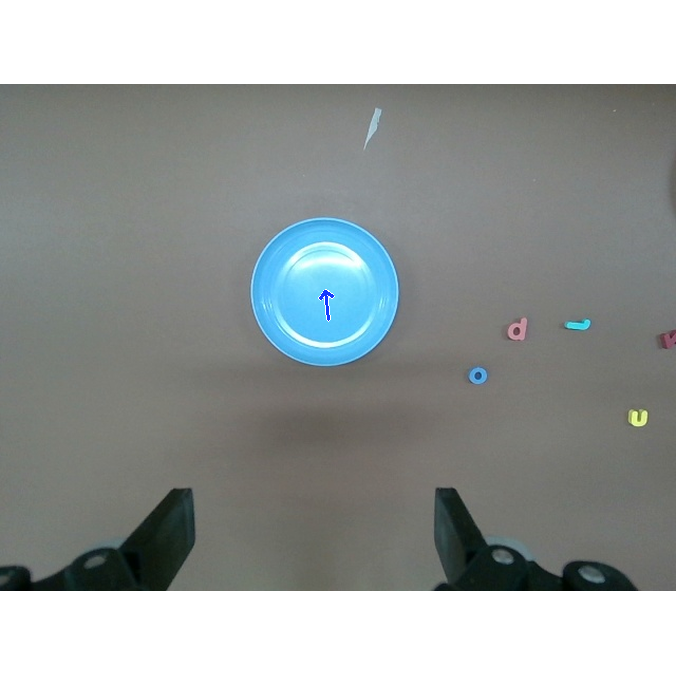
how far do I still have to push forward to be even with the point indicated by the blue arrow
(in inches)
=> 16.3
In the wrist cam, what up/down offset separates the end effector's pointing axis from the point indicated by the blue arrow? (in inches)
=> 3.8 up
